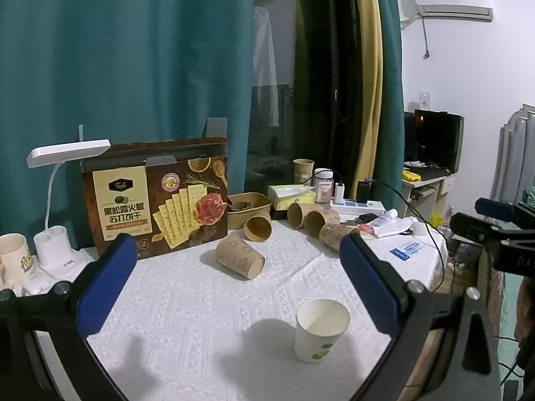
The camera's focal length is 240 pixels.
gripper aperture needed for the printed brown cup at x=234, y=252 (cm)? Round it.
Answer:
6 cm.
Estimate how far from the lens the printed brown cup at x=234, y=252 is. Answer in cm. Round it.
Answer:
45 cm.
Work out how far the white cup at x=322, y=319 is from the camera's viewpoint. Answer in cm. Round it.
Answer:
27 cm.
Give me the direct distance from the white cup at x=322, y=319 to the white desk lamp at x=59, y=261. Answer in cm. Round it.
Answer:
52 cm.
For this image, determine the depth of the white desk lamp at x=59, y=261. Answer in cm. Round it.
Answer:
39 cm.
